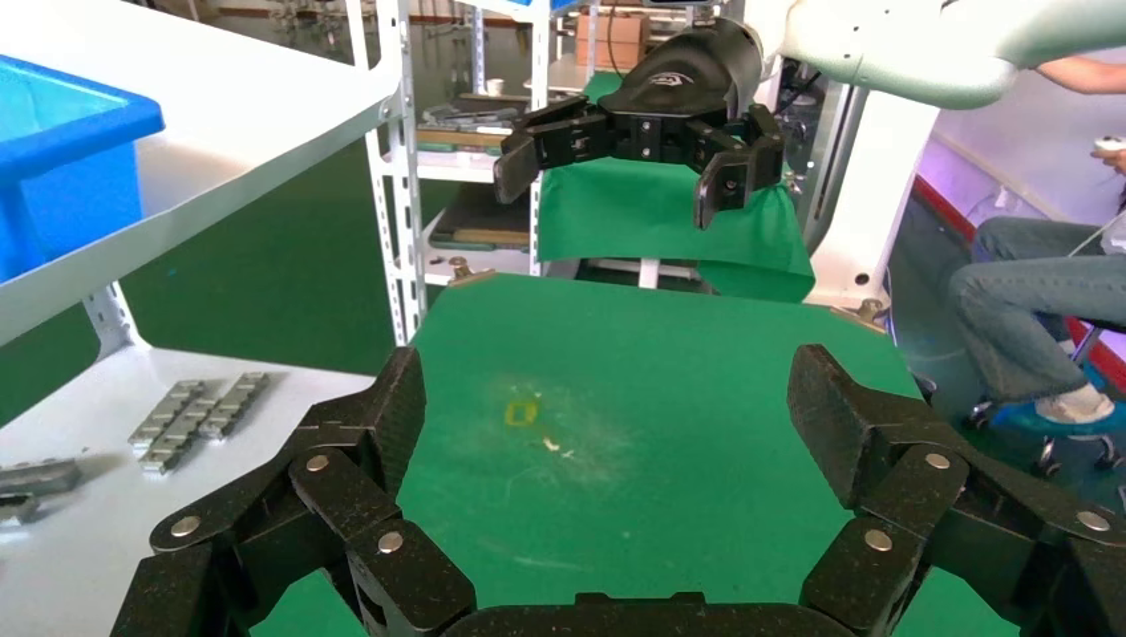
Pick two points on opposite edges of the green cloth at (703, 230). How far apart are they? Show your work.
Real size: about 75.6 cm
Edges: (542, 198), (807, 251)
Size in the image = sqrt((807 - 542)^2 + (251 - 198)^2) = 270 px
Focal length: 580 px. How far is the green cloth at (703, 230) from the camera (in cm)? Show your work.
Distance from the camera = focal length * real size / size in the image = 580 * 75.6 / 270 = 162.4 cm
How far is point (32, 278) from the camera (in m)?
0.261
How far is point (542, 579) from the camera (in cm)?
47.7
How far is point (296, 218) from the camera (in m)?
3.337
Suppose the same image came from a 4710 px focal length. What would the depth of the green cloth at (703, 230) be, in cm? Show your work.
Distance from the camera = focal length * real size / size in the image = 4710 * 75.6 / 270 = 1318.8 cm
